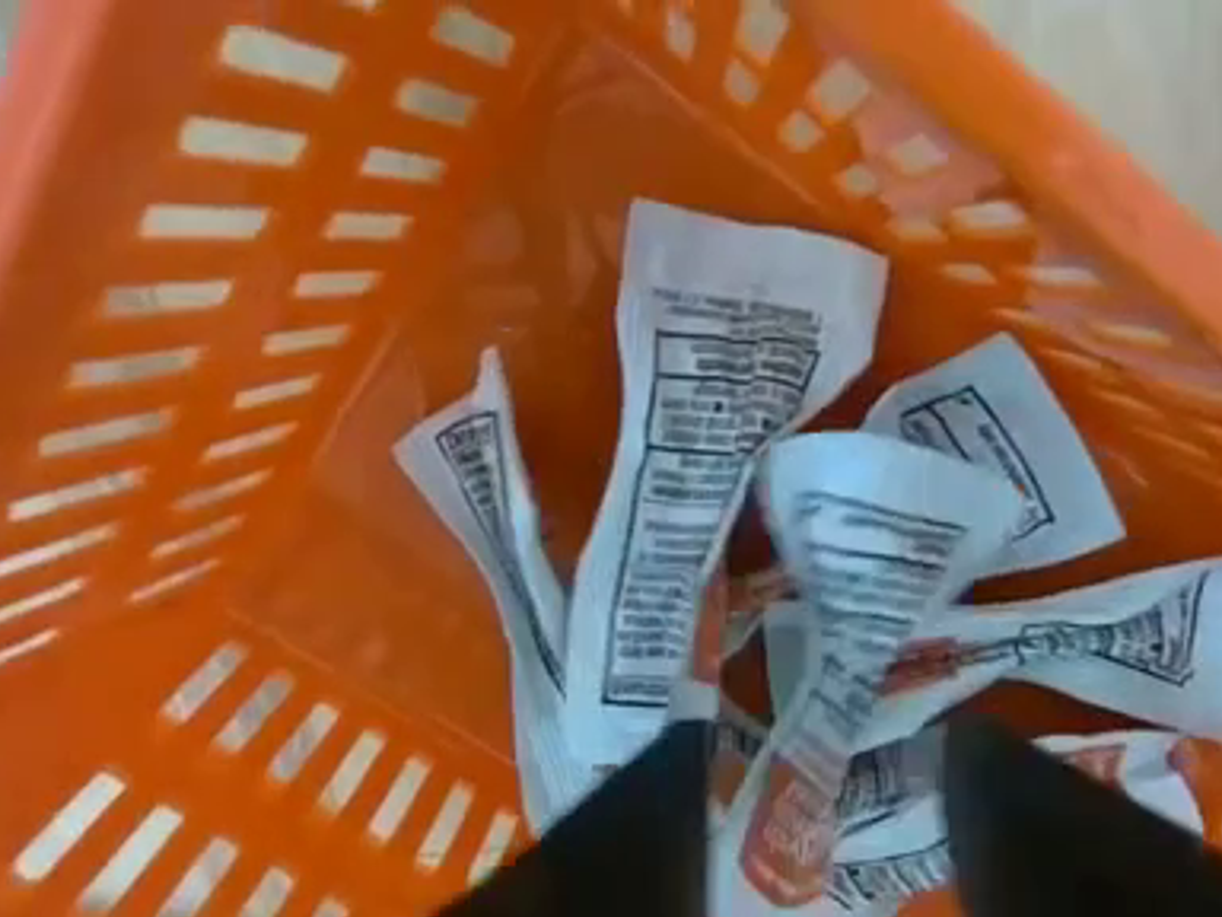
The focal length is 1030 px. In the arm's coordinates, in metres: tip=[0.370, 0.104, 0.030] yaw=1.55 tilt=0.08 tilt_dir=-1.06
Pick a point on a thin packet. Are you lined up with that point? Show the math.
Thin packet: pixel (822, 791)
Where the gripper would land: (821, 725)
Gap right in the image ≈ 0.000 m
Gap up in the image ≈ -0.008 m
Image right, in the arm's axes = (cos(yaw), sin(yaw)) = (cos(1.55), sin(1.55)) = (0.021, 1.000)
Image up, in the arm's axes = (-sin(yaw), cos(yaw)) = (-1.000, 0.021)
Move = gap right * image right + gap up * image up = 0.000 * (0.021, 1.000) + (-0.008) * (-1.000, 0.021) = (0.008, 0.000) m
Goal = tip + move = (0.370, 0.104) + (0.008, 0.000) = (0.378, 0.104) m
Length of the move = sqrt(0.008^2 + 0.000^2) = 0.008 m
Lined up (within 0.02 m)? 0.008 < 0.02, so yes
